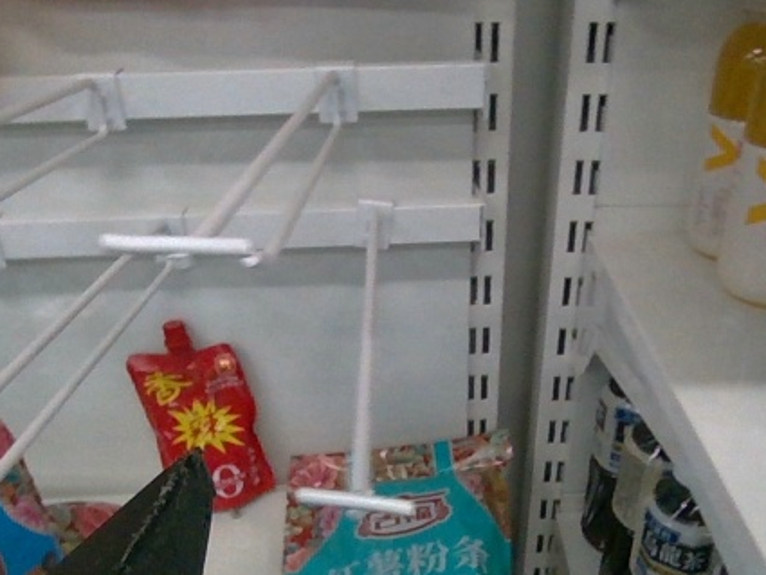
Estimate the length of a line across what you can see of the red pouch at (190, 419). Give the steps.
True span ≈ 8.6 cm
Opposite edges: (155, 432), (251, 397)
Span in the image = sqrt((251 - 155)^2 + (432 - 397)^2) = 102 px
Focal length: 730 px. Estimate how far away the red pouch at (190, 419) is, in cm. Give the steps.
Depth = focal length * true span / span in the image = 730 * 8.6 / 102 = 61.5 cm
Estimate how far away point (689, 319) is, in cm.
45.2
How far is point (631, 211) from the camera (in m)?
0.564
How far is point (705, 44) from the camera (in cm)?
50.0
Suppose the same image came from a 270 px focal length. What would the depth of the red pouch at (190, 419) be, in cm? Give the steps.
Depth = focal length * true span / span in the image = 270 * 8.6 / 102 = 22.8 cm
